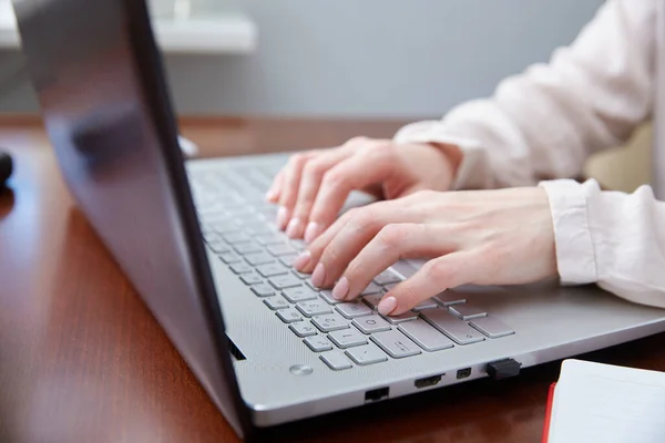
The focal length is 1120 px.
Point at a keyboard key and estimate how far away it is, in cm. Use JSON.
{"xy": [452, 326], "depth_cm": 58.4}
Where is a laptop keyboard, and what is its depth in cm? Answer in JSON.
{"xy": [311, 305], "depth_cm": 60.2}
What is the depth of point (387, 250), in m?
0.625
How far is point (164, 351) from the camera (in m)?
0.581
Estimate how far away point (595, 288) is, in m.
0.654
